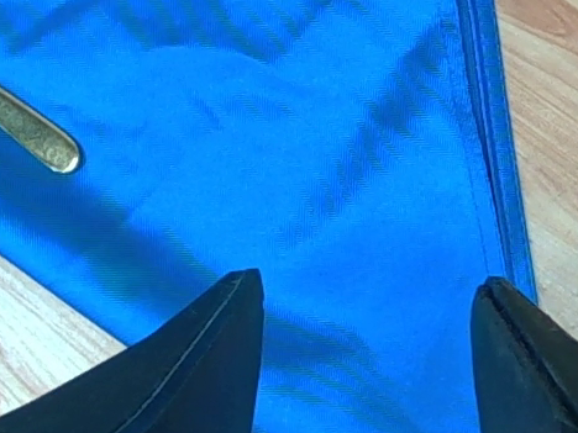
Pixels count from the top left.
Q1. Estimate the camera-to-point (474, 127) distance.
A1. approx. 9.2 in

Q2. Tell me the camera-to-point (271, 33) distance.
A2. approx. 9.5 in

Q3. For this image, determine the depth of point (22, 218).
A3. approx. 9.8 in

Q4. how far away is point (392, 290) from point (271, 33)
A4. approx. 3.4 in

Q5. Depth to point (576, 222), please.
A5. approx. 9.2 in

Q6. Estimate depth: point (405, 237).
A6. approx. 9.3 in

